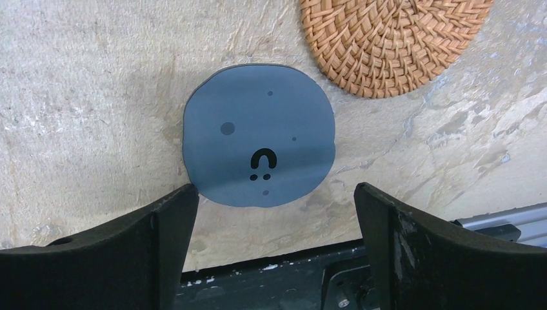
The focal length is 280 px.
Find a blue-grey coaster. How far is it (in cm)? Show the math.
Position in the image: (258, 150)
Opposite edges: (184, 133), (334, 137)
Span in the image = √((334 - 184)² + (137 - 133)²) = 150 px
Physical span ≈ 8.0 cm
Depth = focal length × physical span / span in the image = 280 × 8.0 / 150 = 14.9 cm
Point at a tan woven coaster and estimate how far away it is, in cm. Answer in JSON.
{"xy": [386, 43], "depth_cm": 13.2}
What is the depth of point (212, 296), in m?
0.20
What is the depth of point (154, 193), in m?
0.15
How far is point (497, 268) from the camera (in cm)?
5.3
